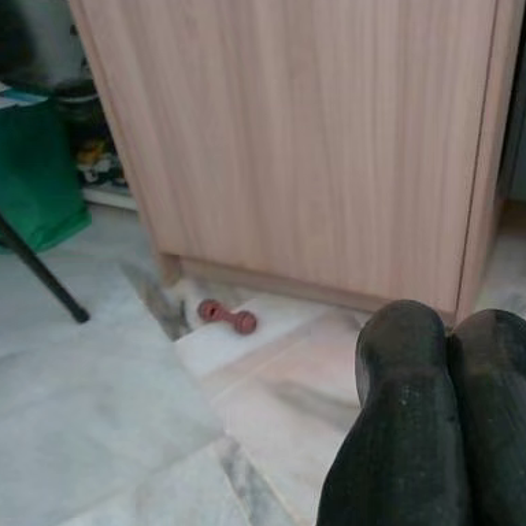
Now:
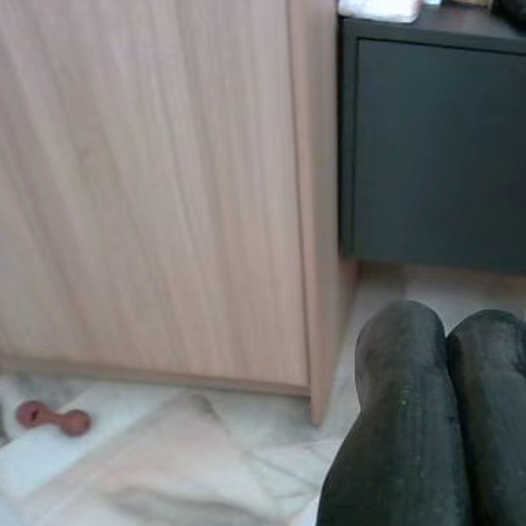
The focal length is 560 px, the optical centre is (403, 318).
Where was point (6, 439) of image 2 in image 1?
[188, 328]
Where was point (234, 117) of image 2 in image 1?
[434, 37]
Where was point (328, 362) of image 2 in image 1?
[473, 294]
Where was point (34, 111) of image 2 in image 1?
[260, 29]
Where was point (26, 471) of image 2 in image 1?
[205, 357]
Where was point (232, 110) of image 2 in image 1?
[432, 30]
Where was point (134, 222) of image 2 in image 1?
[325, 137]
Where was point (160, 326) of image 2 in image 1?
[330, 240]
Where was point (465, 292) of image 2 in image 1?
out of view
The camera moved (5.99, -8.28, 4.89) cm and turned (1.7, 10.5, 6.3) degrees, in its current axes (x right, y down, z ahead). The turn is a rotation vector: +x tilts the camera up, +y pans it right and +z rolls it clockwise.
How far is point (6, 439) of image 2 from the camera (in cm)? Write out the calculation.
Match in image 1: (188, 328)
Lens distortion: small
Corrected for the turn = (188, 328) rotated by (-1.7, -10.5, -6.3) degrees = (63, 378)
Parallax in y = 378 - 439 = -61 px
Pixels from centre = 378 - 318 = 60 px
Depth = (focal length * move down - pixels from centre * move ahead) / parallax = (560 * (-8.28) - 60 * 4.89) / (-61) = (-4636.8 - 293.4) / (-61) = -4930.2 / (-61) = 80.8 cm
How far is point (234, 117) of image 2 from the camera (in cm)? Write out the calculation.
Match in image 1: (434, 37)
Lens distortion: small
Corrected for the turn = (434, 37) rotated by (-1.7, -10.5, -6.3) degrees = (301, 58)
Parallax in x = 301 - 234 = 67 px
Pixels from centre = 301 - 403 = -102 px
Depth = (focal length * move right - pixels from centre * move ahead) / parallax = (560 * 5.99 - (-102) * 4.89) / 67 = (3354.4 - (-498.78)) / 67 = 3853.18 / 67 = 57.5 cm
